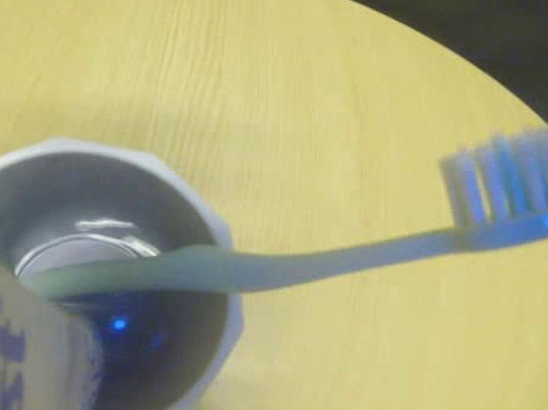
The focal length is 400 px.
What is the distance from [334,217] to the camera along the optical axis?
0.23m

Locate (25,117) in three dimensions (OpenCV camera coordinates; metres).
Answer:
(-0.125, -0.056, 0.168)

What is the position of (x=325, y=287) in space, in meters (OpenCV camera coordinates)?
(0.031, 0.049, 0.211)

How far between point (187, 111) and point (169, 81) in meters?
0.03

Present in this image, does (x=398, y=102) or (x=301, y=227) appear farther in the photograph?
(x=398, y=102)

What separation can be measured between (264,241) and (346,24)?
0.828 ft

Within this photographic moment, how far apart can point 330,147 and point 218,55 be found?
96mm

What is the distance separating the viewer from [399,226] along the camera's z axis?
25.1 cm

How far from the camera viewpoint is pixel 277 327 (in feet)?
0.63

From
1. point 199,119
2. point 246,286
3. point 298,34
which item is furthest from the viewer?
point 298,34

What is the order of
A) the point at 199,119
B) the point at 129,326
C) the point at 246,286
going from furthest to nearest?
1. the point at 199,119
2. the point at 129,326
3. the point at 246,286

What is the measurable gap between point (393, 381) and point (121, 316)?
0.580 feet

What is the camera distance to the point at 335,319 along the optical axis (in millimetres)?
208

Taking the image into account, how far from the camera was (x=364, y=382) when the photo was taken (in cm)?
20.6

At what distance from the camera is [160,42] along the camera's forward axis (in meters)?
0.22

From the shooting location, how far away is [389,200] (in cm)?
25.5

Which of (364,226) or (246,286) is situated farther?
(364,226)

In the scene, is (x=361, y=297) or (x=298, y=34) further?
(x=298, y=34)

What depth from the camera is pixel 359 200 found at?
243 millimetres

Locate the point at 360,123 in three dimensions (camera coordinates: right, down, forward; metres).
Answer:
(0.067, -0.064, 0.270)

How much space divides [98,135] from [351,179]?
15.5cm

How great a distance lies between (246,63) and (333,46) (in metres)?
0.10

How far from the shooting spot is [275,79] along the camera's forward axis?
0.25m
